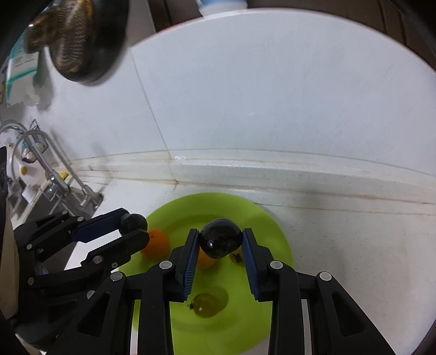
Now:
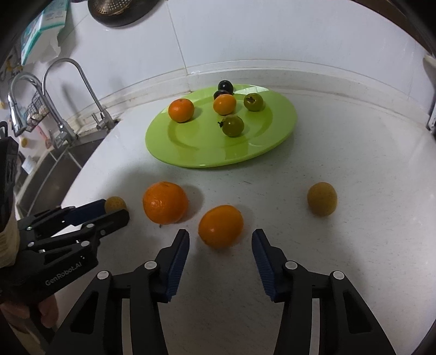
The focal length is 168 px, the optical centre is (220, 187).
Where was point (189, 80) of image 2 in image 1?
[172, 169]
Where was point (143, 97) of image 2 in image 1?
[125, 173]
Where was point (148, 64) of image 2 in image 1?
[124, 137]
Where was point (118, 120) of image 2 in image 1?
[102, 195]
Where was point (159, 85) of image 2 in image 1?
[140, 166]
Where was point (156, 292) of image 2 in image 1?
on the gripper
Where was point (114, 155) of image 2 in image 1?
hidden
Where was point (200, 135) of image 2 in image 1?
hidden
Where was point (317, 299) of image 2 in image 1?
on the gripper
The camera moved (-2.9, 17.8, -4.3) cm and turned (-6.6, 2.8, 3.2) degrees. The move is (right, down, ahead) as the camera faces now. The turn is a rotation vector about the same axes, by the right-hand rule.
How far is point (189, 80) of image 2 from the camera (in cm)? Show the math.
In image 1: (172, 169)
Lens distortion: too large to triangulate
Depth ≈ 31.3 cm
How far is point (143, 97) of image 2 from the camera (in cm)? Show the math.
In image 1: (125, 173)
Lens distortion: too large to triangulate
Depth ≈ 35.9 cm
